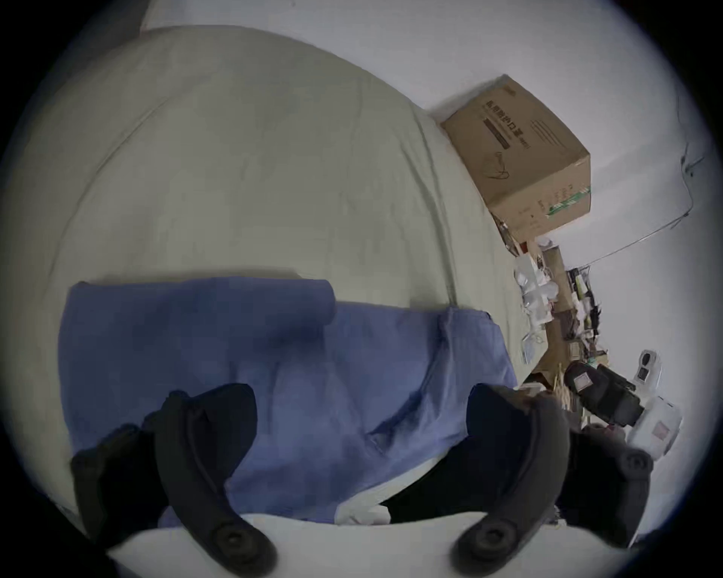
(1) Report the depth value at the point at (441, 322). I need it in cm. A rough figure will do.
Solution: 23 cm
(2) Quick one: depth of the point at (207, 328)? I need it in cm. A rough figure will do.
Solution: 11 cm
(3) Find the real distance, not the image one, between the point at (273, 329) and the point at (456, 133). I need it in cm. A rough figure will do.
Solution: 116 cm
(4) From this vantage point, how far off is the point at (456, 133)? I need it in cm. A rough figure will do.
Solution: 80 cm
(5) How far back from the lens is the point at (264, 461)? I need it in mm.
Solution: 99 mm
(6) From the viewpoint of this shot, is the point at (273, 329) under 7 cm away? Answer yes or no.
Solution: no
